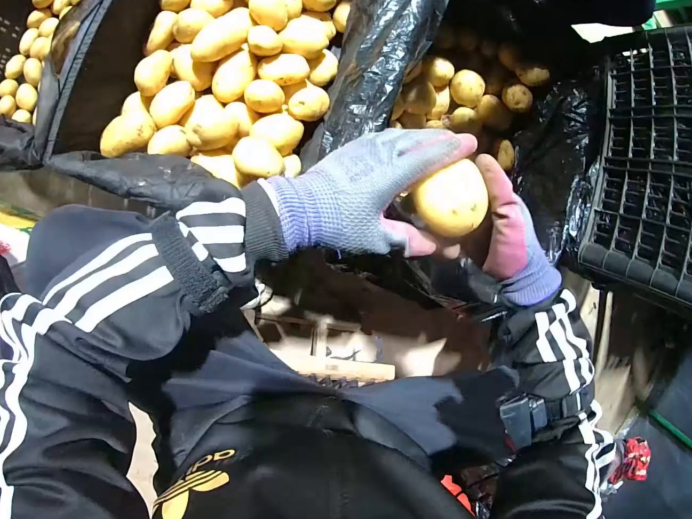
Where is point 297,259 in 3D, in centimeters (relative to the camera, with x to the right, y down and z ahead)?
(-9.9, 0.0, 67.1)

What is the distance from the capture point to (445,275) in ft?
1.25

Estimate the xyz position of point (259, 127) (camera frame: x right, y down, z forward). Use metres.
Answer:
(-0.136, -0.210, 0.482)

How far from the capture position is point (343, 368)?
497 mm

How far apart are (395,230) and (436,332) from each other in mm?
604

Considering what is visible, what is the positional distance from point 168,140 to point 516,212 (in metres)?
0.47

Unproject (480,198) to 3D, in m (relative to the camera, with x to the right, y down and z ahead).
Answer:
(0.105, -0.047, 0.239)

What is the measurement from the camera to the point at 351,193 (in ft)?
0.72

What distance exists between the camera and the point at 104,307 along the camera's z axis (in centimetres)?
16.1

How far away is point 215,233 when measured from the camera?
0.19 metres

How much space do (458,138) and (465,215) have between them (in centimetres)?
5.8

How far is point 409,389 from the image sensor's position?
1.364 ft

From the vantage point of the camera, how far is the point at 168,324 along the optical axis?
0.19 metres

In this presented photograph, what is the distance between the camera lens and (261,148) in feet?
1.48

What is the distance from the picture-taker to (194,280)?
0.20 meters
